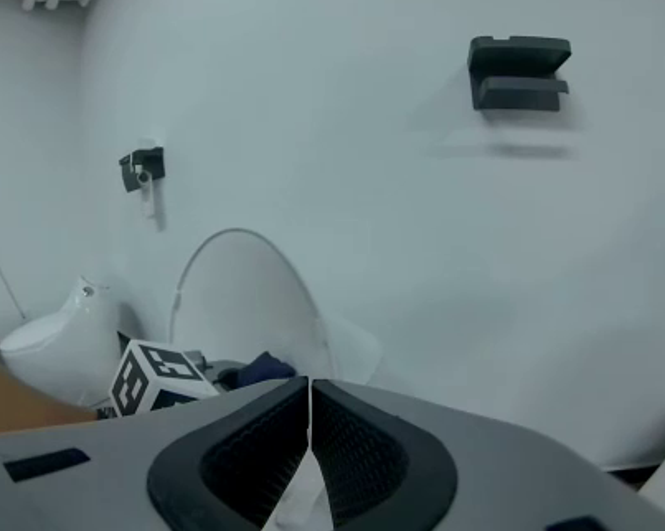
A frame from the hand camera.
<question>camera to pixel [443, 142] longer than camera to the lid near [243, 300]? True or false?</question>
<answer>true</answer>
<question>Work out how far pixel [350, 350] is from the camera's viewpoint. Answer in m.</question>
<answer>approx. 0.372 m</answer>
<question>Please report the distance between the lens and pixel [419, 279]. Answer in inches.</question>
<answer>approx. 20.9 in</answer>
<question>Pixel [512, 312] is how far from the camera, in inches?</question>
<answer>approx. 18.4 in</answer>
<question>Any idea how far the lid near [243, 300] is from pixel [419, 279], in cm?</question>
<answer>approx. 36.7 cm</answer>
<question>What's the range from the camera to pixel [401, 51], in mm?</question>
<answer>approx. 402 mm</answer>
